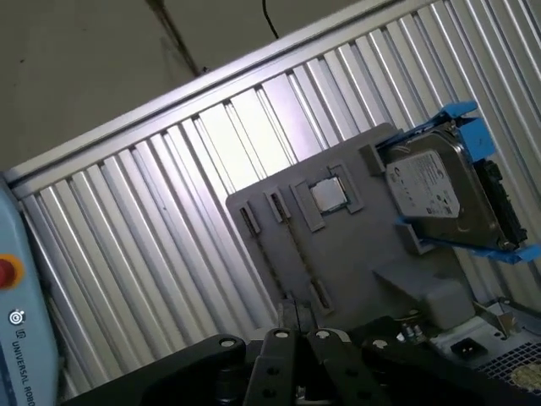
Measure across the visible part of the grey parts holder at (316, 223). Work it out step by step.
Actual size ≈ 16.8 cm
Edges: (262, 279), (398, 215)
Size in pixels = √((398 − 262)² + (279 − 215)²) = 150 px
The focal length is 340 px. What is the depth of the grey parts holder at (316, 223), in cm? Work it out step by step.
Distance from the camera = focal length × actual size ÷ size in pixels = 340 × 16.8 ÷ 150 = 38.1 cm
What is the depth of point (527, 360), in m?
0.30
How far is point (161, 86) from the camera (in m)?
1.07
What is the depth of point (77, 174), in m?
0.37
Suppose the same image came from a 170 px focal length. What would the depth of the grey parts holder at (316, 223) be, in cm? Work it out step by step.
Distance from the camera = focal length × actual size ÷ size in pixels = 170 × 16.8 ÷ 150 = 19.0 cm
